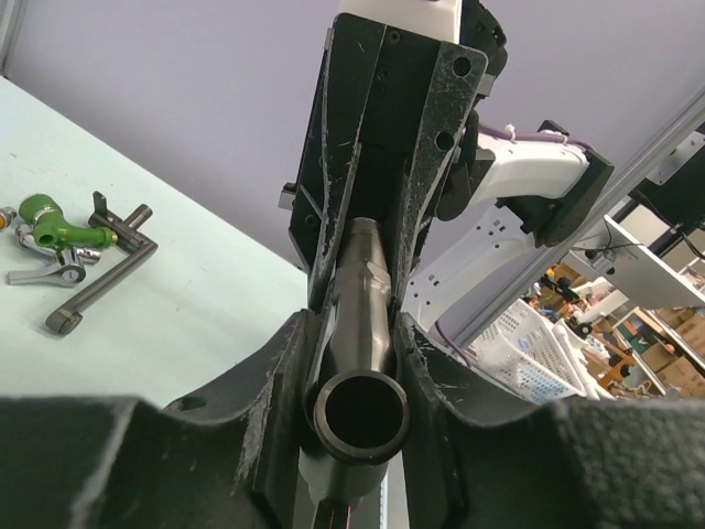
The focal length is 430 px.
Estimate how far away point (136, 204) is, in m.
0.661
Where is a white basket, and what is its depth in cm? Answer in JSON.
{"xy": [549, 380], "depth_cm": 93.2}
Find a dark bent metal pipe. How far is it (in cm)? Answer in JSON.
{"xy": [360, 408], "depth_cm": 9.7}
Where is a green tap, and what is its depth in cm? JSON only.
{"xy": [40, 212], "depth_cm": 48.7}
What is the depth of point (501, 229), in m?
0.525
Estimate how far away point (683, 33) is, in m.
0.659
